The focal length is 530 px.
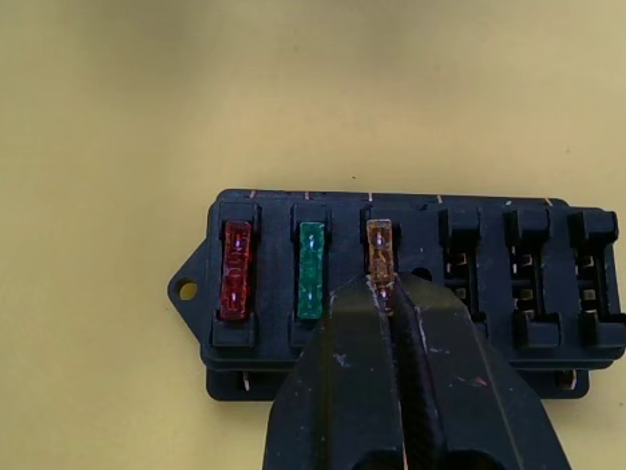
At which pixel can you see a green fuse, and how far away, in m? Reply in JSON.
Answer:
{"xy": [312, 269], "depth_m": 0.112}

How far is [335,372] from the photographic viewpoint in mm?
66

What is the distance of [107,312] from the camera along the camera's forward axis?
0.133 meters

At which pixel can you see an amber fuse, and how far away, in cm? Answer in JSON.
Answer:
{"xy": [379, 248], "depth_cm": 11.2}

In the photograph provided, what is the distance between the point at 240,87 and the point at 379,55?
1.72 inches

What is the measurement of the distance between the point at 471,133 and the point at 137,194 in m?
0.097

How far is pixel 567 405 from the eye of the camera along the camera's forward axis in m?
0.137

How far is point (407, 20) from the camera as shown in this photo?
0.164 metres

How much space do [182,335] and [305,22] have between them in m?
0.099

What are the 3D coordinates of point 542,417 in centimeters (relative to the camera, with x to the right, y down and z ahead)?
(2.8, 2.2, 6.2)

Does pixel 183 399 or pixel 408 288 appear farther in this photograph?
pixel 183 399

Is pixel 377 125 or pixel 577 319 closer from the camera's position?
pixel 577 319

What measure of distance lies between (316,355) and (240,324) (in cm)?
4.0

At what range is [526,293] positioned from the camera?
0.117 meters

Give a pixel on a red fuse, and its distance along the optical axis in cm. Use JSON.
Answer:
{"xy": [236, 269], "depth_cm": 11.0}

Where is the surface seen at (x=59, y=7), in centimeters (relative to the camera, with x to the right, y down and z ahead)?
(-7.2, -6.5, 15.2)

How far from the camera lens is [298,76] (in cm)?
15.5

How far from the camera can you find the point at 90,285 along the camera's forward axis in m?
0.134

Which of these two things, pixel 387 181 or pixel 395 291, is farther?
pixel 387 181

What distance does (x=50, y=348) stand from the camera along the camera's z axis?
130 millimetres
